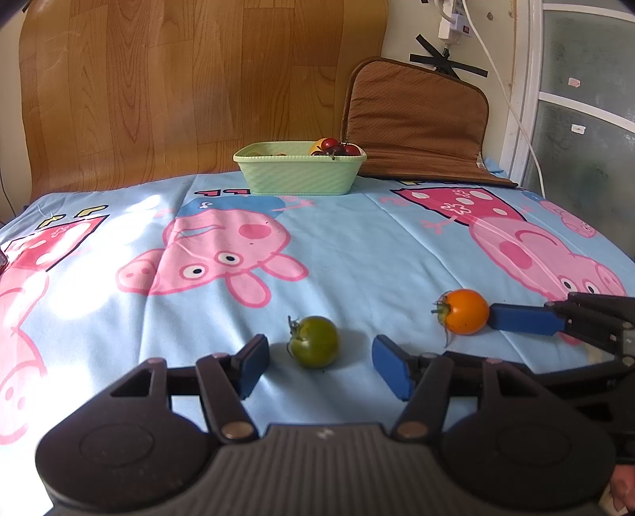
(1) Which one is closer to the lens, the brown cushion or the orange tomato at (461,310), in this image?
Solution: the orange tomato
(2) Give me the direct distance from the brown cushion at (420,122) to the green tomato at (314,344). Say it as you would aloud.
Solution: fifty-eight centimetres
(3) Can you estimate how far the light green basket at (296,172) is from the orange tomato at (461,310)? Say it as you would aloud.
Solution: twenty-six centimetres
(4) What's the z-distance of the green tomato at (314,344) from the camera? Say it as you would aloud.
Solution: fifteen centimetres
